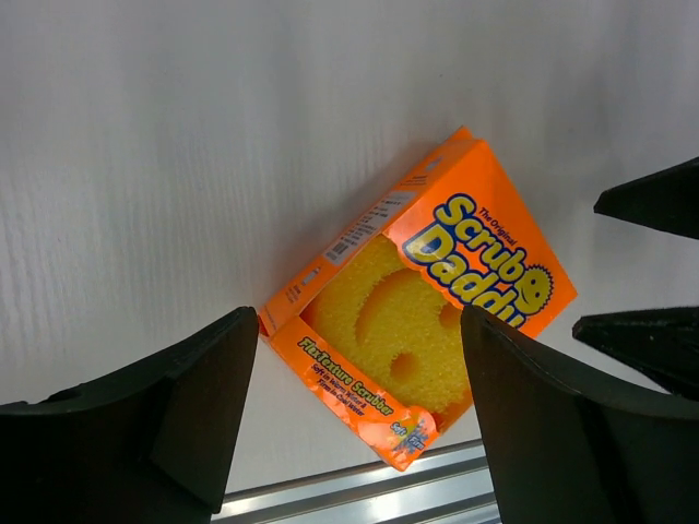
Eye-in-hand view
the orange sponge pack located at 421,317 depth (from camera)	20 centimeters
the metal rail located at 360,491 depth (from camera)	26 centimeters
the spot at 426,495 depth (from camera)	27 centimeters
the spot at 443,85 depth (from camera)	22 centimeters
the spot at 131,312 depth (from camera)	20 centimeters
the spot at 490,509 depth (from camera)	29 centimeters
